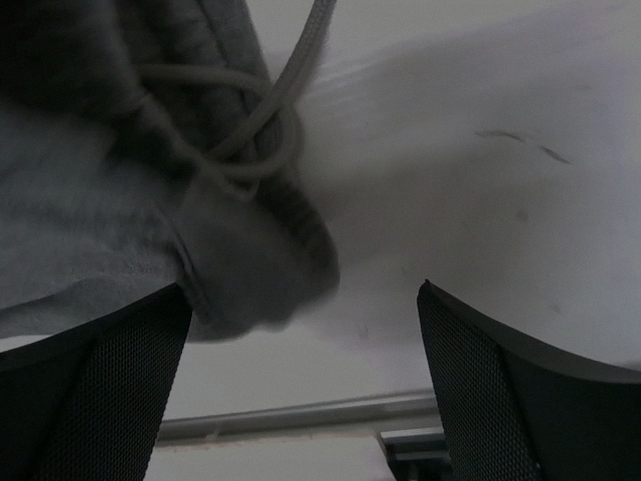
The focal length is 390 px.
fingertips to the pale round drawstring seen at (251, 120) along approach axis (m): 0.046
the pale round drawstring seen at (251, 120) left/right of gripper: left
